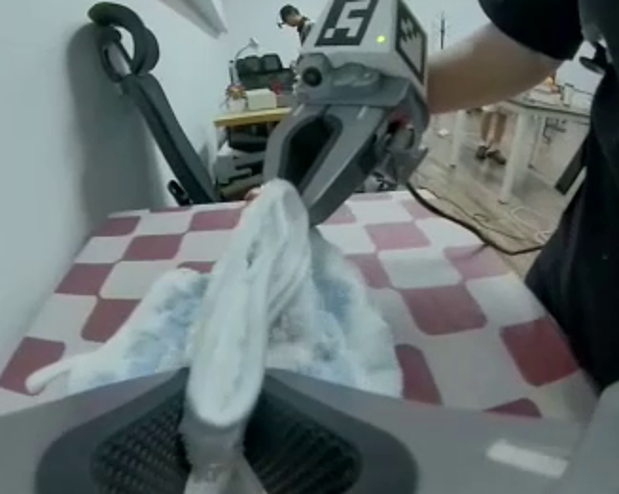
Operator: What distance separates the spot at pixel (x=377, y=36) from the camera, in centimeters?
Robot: 17.4 centimeters from the camera.
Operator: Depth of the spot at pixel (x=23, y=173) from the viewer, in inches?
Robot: The depth is 10.4 inches.
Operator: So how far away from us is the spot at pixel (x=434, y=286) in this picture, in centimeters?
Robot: I'd estimate 34.1 centimeters.
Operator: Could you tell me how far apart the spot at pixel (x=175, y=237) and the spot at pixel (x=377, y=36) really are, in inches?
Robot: 14.1 inches
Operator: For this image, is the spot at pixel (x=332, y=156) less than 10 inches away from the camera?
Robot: yes
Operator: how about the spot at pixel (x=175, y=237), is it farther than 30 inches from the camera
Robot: no
